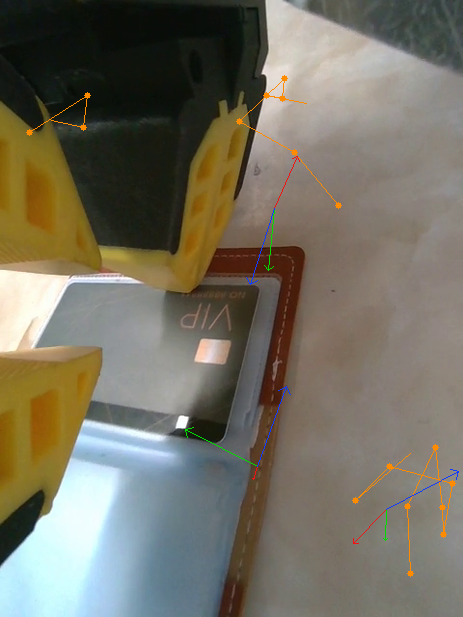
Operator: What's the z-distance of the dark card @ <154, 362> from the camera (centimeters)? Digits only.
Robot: 12.3
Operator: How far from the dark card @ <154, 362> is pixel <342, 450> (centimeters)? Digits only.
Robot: 6.2
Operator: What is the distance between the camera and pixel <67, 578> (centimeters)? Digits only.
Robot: 10.3
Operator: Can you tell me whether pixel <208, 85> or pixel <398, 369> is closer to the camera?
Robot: pixel <208, 85>
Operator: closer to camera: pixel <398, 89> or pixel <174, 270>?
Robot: pixel <174, 270>
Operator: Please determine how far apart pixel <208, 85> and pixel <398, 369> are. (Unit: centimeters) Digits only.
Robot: 8.8
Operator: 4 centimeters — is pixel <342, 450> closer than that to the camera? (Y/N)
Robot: N
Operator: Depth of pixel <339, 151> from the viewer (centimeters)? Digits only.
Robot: 15.5
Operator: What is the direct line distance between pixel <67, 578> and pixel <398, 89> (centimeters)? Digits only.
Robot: 21.3
